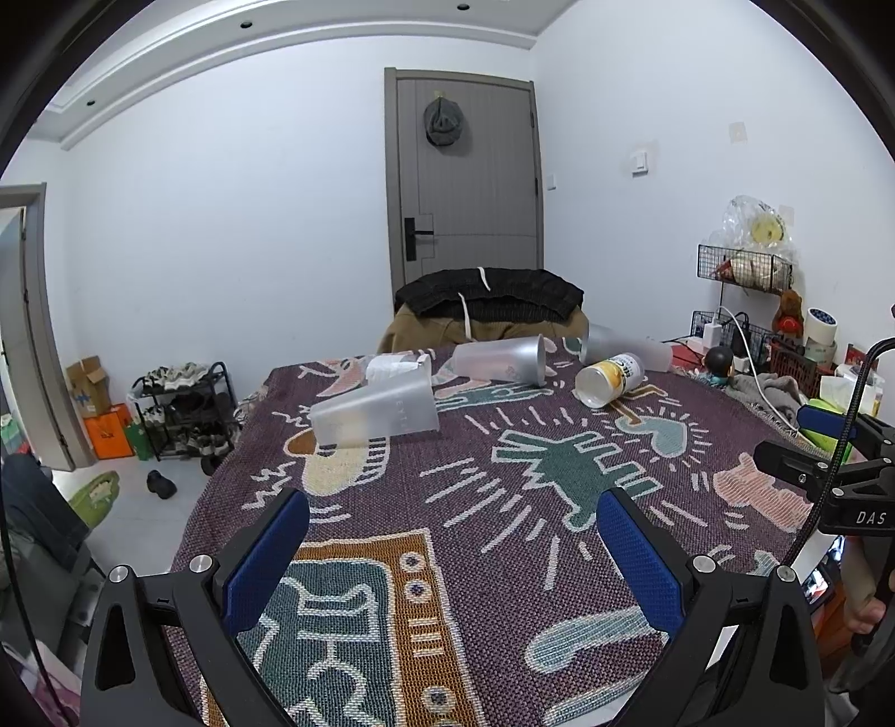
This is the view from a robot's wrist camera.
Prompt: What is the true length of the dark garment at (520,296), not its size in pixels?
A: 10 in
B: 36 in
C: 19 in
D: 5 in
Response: C

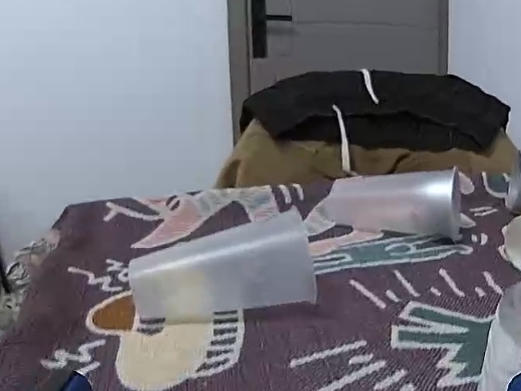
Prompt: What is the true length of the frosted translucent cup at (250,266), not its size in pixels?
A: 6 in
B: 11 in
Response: A

